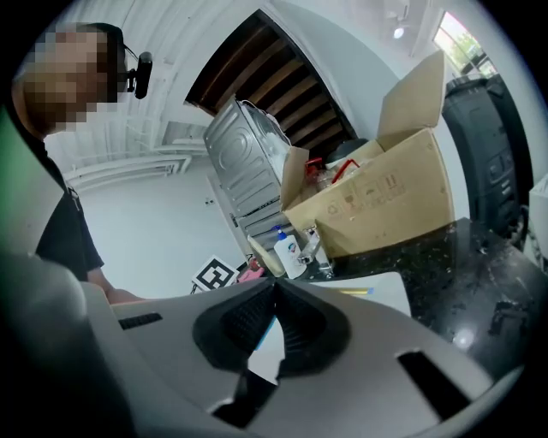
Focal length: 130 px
Quick one: the point at x=388, y=157 or the point at x=271, y=158, which is farther out from the camera? -> The point at x=271, y=158.
How much distance separates the camera from the point at x=170, y=189 (m)? -> Roughly 1.887 m.
how far apart the point at x=331, y=103 and the point at x=378, y=186
(in m) -> Roughly 1.794 m.
What is the true 3D distance from the point at x=271, y=158 to the point at x=170, y=189 (m)? -> Roughly 2.123 m.
distance from camera to the point at x=331, y=103 (m)? -> Roughly 1.292 m.
Distance from camera: which is greater, the point at x=378, y=186 or the point at x=307, y=125? -> The point at x=307, y=125.
Estimate the distance between the camera and the point at x=271, y=222. (in m) -> Roughly 0.864 m.
So how far is the point at x=307, y=125 from the point at x=271, y=222 (m)? -> Roughly 1.722 m.
